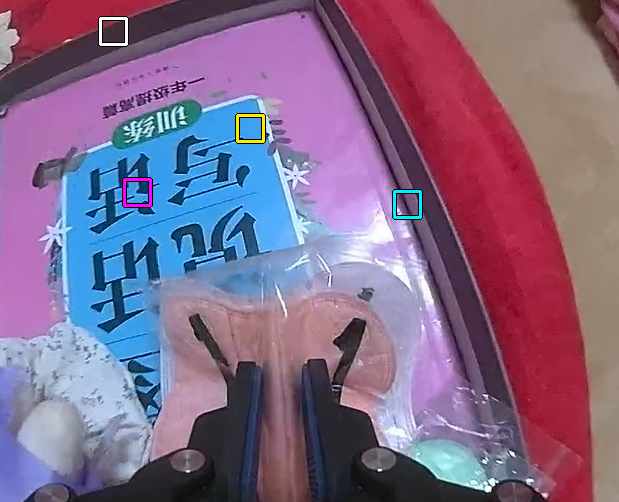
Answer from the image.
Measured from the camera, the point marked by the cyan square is 187 millimeters away.
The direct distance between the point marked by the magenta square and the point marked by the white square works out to 108 millimeters.
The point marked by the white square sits 218 millimeters from the camera.
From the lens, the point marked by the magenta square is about 202 millimeters away.
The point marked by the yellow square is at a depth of 210 millimeters.
